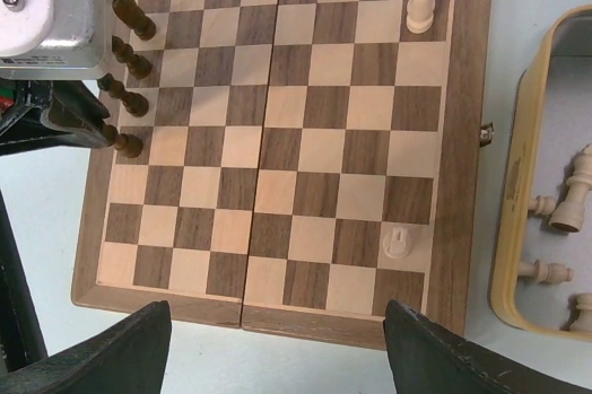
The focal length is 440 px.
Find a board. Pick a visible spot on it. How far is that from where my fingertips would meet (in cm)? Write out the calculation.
Where the fingertips would meet: at (275, 311), depth ≈ 14.9 cm
Board: at (303, 129), depth ≈ 30.3 cm
Forward = object depth - fingertip depth = 30.3 - 14.9 = 15.4 cm
Right of the fingertips ≈ 1.8 cm
Down from the fingertips ≈ -10.7 cm
Straight-line distance = √(forward² + right² + down²) = √(15.4² + 1.8² + (-10.7)²) = 18.8 cm
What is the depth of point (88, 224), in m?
0.34
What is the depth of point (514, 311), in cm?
23.4
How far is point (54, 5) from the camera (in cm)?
14.3
